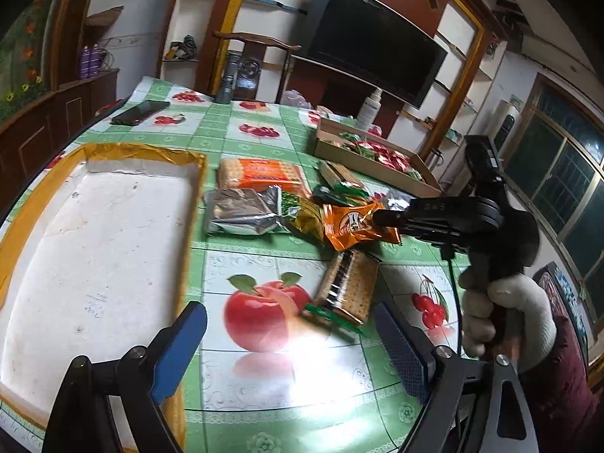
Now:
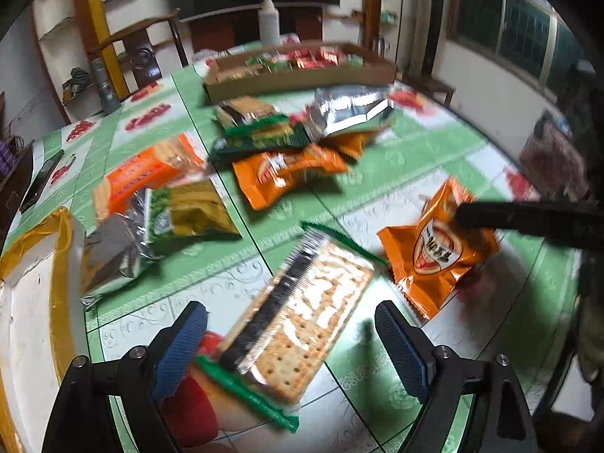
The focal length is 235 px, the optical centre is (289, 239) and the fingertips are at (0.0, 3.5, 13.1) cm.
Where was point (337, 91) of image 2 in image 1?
[399, 193]
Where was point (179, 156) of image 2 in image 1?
[298, 181]
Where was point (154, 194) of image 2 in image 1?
[284, 193]
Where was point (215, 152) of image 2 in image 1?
[321, 193]
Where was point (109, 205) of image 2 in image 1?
[242, 180]
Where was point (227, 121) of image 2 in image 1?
[334, 178]
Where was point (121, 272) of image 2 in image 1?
[251, 226]
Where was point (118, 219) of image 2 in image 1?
[254, 193]
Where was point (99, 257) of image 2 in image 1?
[237, 208]
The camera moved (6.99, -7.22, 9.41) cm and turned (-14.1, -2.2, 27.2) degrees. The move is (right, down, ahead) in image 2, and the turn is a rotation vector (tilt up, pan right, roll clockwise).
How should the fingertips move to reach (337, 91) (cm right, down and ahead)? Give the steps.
In image 1: (399, 193)
Lens distortion: too large to triangulate
Depth by eye ~ 19.7 cm
Right of the camera ~ 4.7 cm
Down from the camera ~ -14.8 cm
From the fingertips = (right, down, depth) - fingertips = (4.7, -14.8, 19.7) - (0.0, 3.5, 13.1) = (4.7, -18.3, 6.6) cm
Between the fingers? no
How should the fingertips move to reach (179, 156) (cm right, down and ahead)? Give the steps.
In image 1: (298, 181)
Lens distortion: too large to triangulate
Depth by eye ~ 18.5 cm
Right of the camera ~ -9.9 cm
Down from the camera ~ -7.5 cm
From the fingertips = (right, down, depth) - fingertips = (-9.9, -7.5, 18.5) - (0.0, 3.5, 13.1) = (-9.9, -11.0, 5.4) cm
Between the fingers? no
